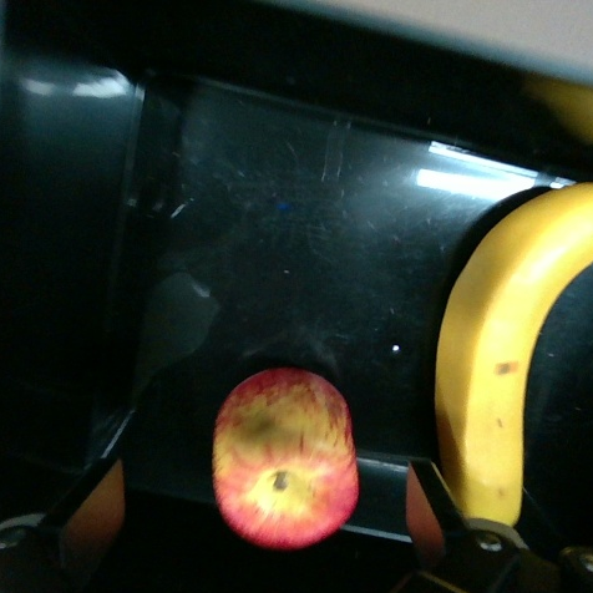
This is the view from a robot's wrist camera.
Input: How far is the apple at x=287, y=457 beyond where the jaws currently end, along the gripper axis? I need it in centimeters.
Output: 2.8
